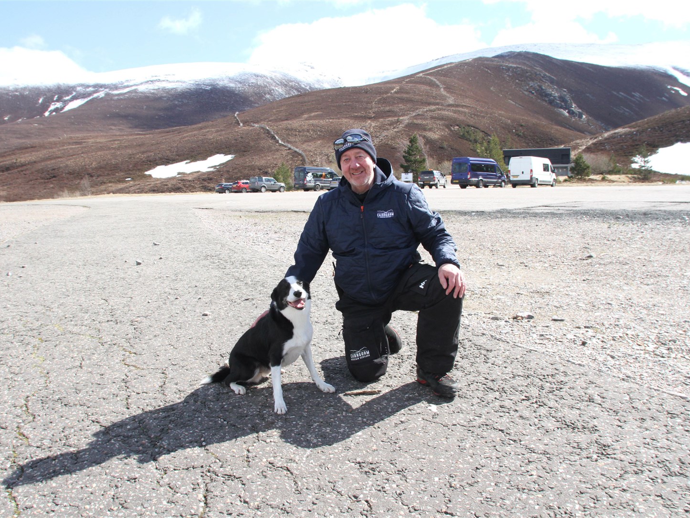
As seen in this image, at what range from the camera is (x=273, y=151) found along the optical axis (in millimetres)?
70032

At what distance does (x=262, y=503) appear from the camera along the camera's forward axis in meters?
2.06

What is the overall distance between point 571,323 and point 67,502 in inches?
152

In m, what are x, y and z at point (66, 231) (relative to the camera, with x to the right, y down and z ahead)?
(-6.67, -0.66, 11.74)

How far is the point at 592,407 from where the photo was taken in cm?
280

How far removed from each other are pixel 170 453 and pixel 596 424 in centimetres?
218

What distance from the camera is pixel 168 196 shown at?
113ft

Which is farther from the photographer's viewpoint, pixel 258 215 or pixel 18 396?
pixel 258 215

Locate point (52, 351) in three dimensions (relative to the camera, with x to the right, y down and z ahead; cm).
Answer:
(-230, 73, 386)

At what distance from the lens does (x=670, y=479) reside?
2.15 meters

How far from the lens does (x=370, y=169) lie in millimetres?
3353

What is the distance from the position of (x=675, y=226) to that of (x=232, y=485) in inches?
401

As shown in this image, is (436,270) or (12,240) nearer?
(436,270)

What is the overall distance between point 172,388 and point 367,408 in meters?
1.28

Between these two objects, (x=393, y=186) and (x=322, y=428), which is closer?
(x=322, y=428)

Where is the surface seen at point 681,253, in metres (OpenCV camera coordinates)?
(4.74, -0.09, 7.12)

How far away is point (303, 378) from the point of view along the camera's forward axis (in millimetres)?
3408

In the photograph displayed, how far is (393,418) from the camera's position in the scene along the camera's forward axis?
109 inches

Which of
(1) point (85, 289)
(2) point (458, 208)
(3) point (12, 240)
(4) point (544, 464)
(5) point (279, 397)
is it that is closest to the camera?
(4) point (544, 464)

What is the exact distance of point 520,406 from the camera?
2.84 meters

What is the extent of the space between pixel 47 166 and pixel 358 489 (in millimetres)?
85992

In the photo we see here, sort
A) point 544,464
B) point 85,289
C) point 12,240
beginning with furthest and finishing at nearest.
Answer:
point 12,240 > point 85,289 > point 544,464

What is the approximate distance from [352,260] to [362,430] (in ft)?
3.89
